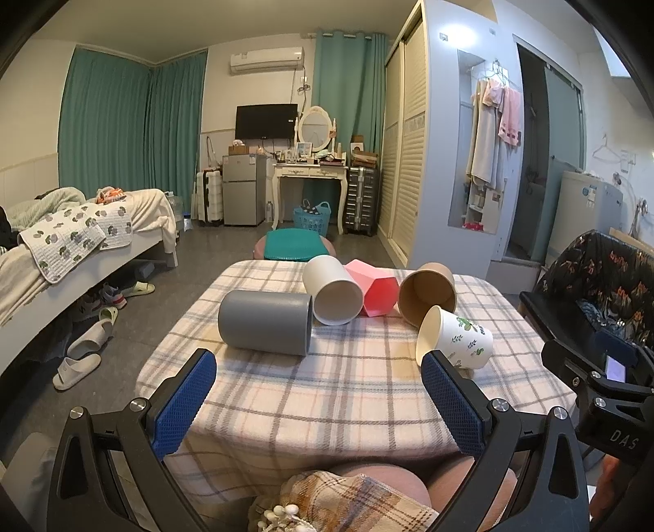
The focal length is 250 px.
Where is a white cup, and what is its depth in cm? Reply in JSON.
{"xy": [464, 342], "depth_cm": 23.3}
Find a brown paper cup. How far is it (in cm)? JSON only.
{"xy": [428, 287], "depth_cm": 39.0}
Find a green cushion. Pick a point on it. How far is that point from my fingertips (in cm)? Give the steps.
Where the fingertips would meet: pixel (317, 345), depth ~ 13.1 cm
Green cushion: pixel (285, 244), depth ~ 76.8 cm
Ahead = object depth - fingertip depth = 76.8 - 13.1 = 63.7 cm
Right of the fingertips ~ -10.1 cm
Down from the fingertips ~ -14.4 cm
Distance = sqrt(ahead**2 + right**2 + down**2) = sqrt(63.7**2 + (-10.1)**2 + (-14.4)**2) = 66.1 cm
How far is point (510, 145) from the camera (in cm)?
104.3
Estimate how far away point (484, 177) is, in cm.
112.1
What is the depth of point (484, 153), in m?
1.069
